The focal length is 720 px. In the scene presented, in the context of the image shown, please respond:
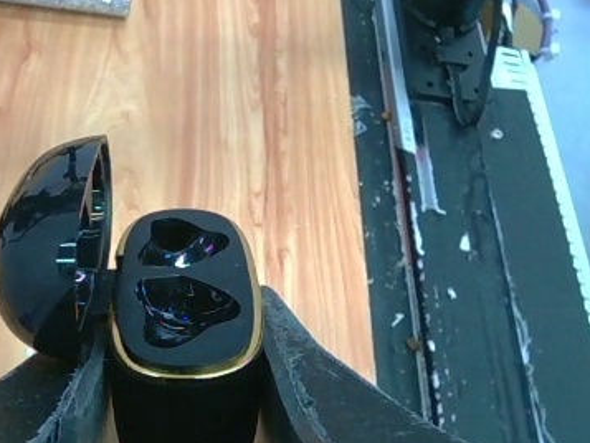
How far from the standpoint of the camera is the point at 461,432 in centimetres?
45.2

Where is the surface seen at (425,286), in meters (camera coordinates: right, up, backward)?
(0.086, -0.044, -0.501)

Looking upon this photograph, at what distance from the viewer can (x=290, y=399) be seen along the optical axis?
0.303ft

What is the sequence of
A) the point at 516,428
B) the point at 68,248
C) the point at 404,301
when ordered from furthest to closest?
the point at 404,301 > the point at 516,428 > the point at 68,248

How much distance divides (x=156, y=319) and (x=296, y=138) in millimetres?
440

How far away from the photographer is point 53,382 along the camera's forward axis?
0.091 metres

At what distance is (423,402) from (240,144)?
214 mm

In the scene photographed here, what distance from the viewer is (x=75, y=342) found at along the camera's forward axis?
9.5 centimetres

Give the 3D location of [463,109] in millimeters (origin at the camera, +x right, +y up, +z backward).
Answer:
(129, 88, -583)

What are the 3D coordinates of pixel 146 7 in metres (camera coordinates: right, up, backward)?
(-0.121, 0.173, -0.564)

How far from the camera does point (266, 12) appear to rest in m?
0.597

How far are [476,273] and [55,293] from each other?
0.453 meters

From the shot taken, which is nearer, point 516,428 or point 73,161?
point 73,161

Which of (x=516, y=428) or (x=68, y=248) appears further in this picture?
(x=516, y=428)

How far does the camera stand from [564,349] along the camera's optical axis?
1.641 ft

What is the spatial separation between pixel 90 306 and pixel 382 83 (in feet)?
1.719

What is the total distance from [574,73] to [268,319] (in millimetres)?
595

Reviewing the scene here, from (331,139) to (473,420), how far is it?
0.219 meters

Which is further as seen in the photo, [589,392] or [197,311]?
[589,392]

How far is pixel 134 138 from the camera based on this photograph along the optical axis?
1.631ft

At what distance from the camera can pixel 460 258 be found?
0.519 metres

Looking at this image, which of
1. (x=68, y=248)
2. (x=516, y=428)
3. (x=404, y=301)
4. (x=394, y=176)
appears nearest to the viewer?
(x=68, y=248)

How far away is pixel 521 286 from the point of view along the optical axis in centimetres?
51.7
